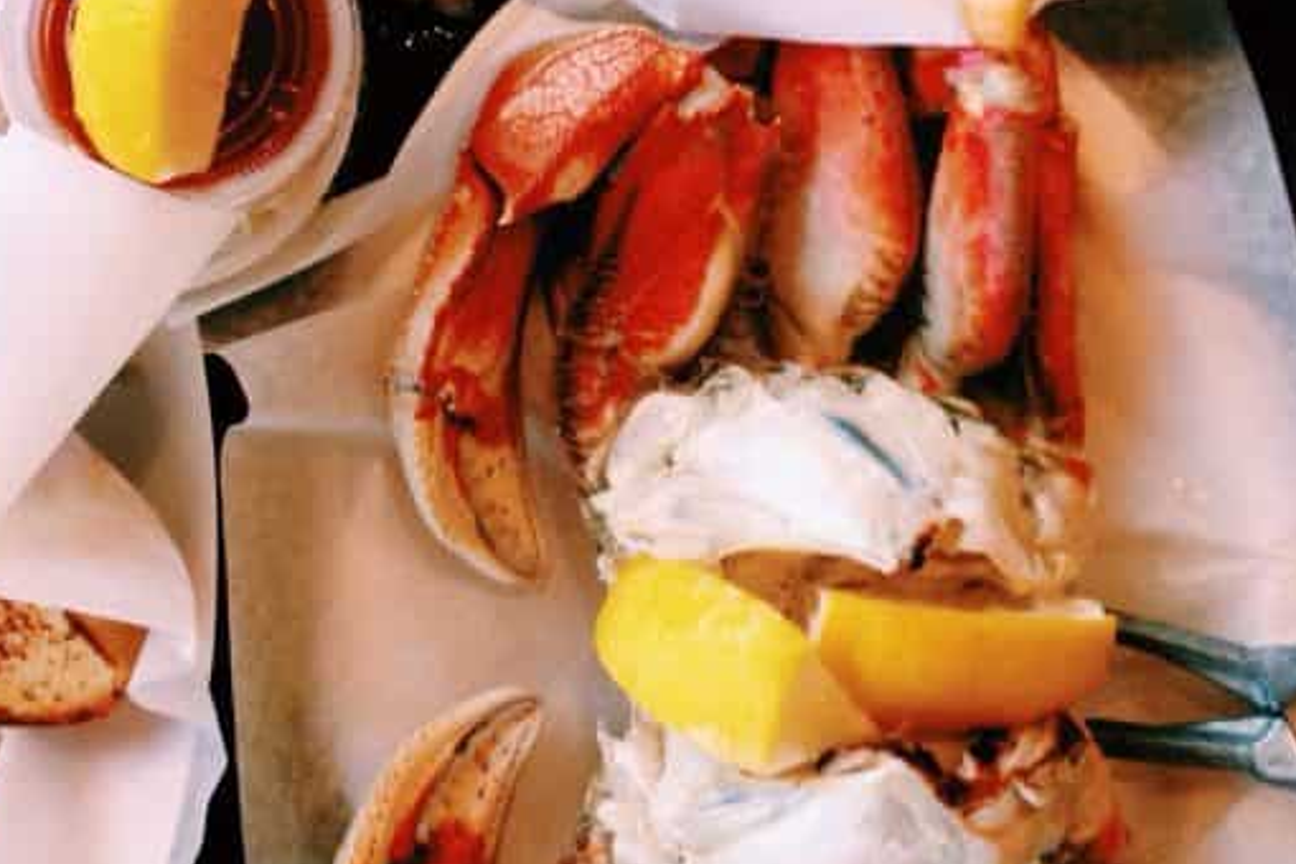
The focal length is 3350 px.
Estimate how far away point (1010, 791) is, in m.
0.580
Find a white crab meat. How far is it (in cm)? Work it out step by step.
Position in the image: (844, 837)
Opposite edges: (616, 857), (1111, 811)
Size in the image = √((1111 - 616)² + (857 - 811)²) = 497 px
True size ≈ 8.6 cm
Depth = focal length × true size / size in the image = 3350 × 8.6 / 497 = 58.0 cm
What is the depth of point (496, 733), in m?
0.608
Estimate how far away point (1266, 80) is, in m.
0.628
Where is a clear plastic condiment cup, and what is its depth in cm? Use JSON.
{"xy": [237, 189], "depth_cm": 57.9}
